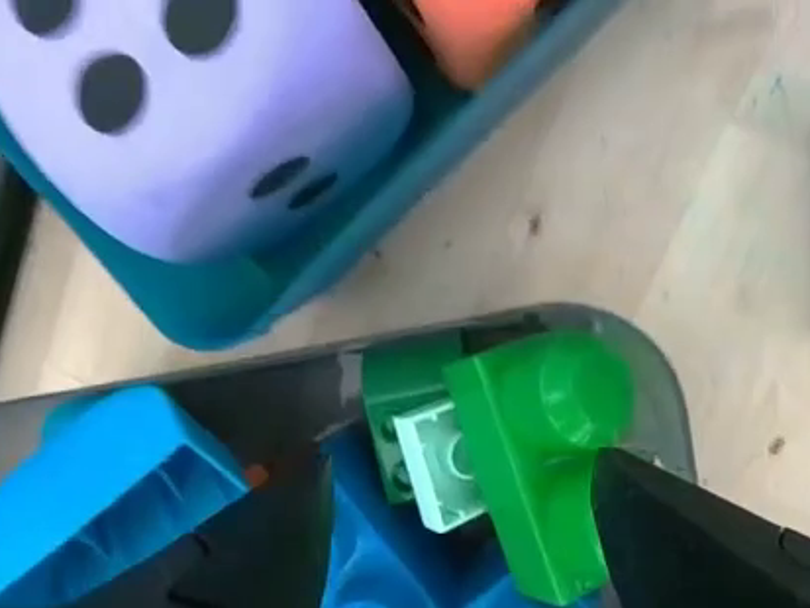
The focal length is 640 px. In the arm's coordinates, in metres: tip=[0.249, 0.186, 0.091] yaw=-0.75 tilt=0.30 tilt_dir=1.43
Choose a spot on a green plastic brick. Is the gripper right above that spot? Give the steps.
Green plastic brick: pixel (542, 461)
Going straight down, the gripper lands at: (472, 426)
Offset right in the picture ≈ 0.015 m
Offset up in the picture ≈ -0.008 m
Picture right, in the arm's axes = (cos(yaw), sin(yaw)) = (cos(-0.75), sin(-0.75)) = (0.732, -0.682)
Picture up, in the arm's axes = (-sin(yaw), cos(yaw)) = (0.682, 0.732)
Move = offset right × picture right + offset up × picture up = 0.015 × (0.732, -0.682) + (-0.008) × (0.682, 0.732) = (0.006, -0.016) m
Target = tip + move = (0.249, 0.186) + (0.006, -0.016) = (0.255, 0.170) m
Length of the move = √(0.006² + (-0.016)²) = 0.017 m
Lined up (within 0.02 m)? 0.017 < 0.02, so yes
